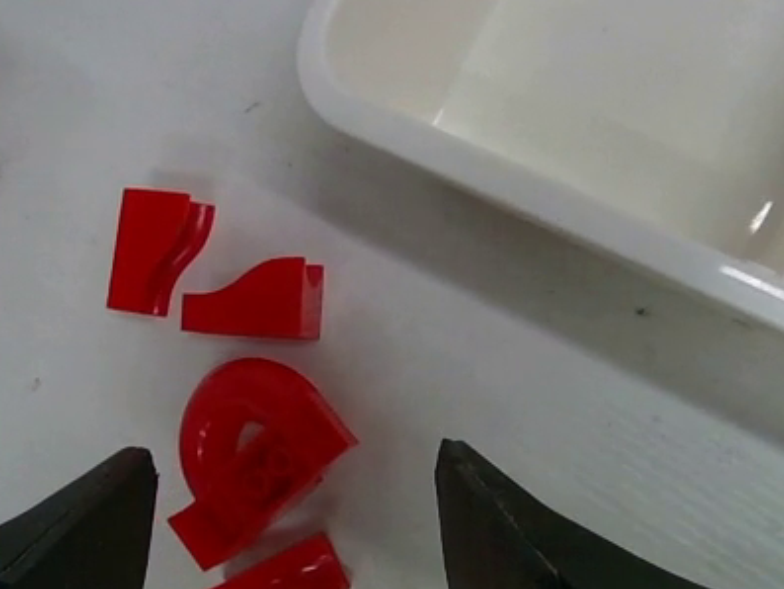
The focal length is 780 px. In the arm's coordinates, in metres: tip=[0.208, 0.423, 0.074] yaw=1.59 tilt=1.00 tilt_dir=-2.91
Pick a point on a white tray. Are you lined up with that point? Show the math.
White tray: at (688, 72)
Spot straight below the gripper: (350, 453)
Offset right in the picture: about 0.078 m
Offset up in the picture: about 0.082 m
Picture right, in the arm's axes = (cos(yaw), sin(yaw)) = (cos(1.59), sin(1.59)) = (-0.019, 1.000)
Picture up, in the arm's axes = (-sin(yaw), cos(yaw)) = (-1.000, -0.019)
Move = offset right * picture right + offset up * picture up = 0.078 * (-0.019, 1.000) + 0.082 * (-1.000, -0.019) = (-0.083, 0.076) m
Target = tip + move = (0.208, 0.423) + (-0.083, 0.076) = (0.125, 0.499) m
Distance to move = sqrt((-0.083)^2 + 0.076^2) = 0.113 m
Lined up (within 0.02 m)? 0.113 >= 0.02, so no
